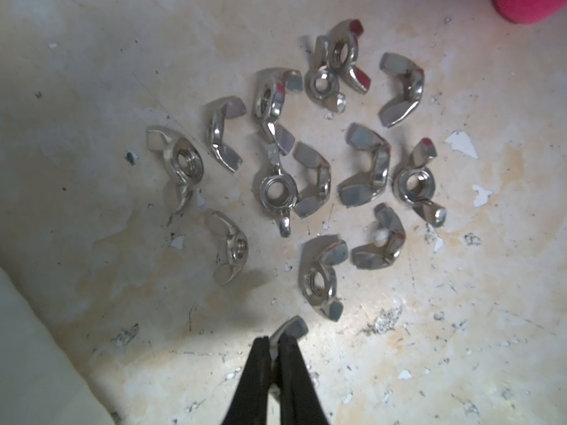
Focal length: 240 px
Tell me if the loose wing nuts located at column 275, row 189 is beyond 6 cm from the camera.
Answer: Yes
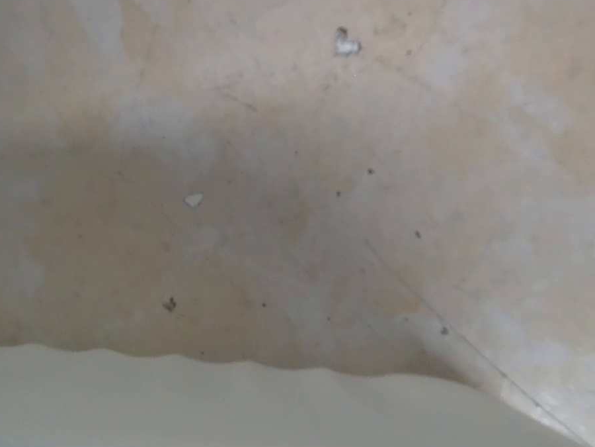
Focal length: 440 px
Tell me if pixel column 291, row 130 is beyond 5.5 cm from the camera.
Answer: Yes
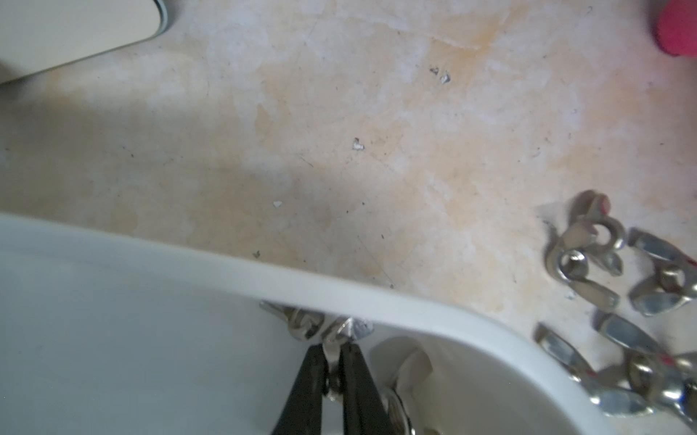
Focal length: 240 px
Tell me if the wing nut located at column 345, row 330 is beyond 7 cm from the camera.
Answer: Yes
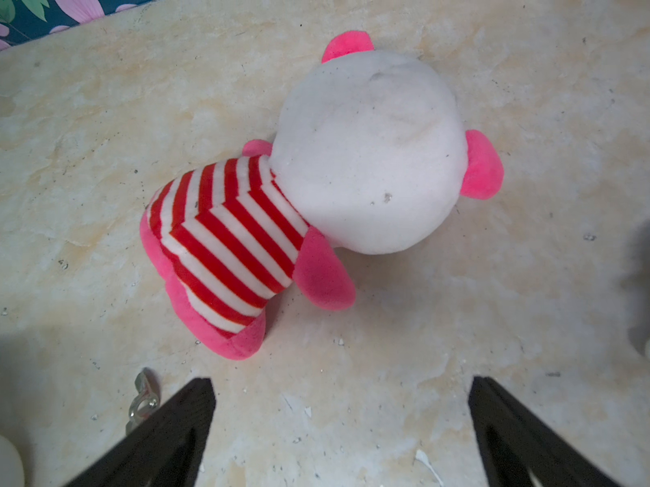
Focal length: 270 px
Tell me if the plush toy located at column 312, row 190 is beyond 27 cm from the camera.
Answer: No
